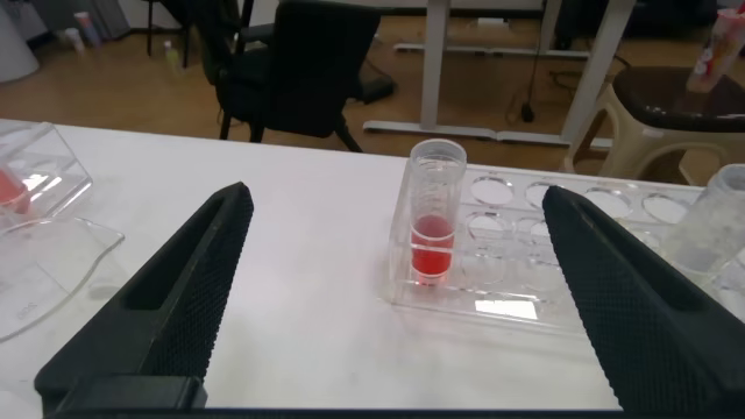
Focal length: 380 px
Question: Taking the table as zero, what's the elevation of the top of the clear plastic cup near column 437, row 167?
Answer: Its top is 4.8 inches up.

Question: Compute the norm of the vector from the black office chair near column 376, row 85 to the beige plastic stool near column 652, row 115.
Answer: My estimate is 50.8 inches.

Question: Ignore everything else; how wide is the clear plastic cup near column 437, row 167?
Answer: Roughly 1.0 inches.

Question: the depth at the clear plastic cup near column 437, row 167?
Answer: The depth is 8.2 inches.

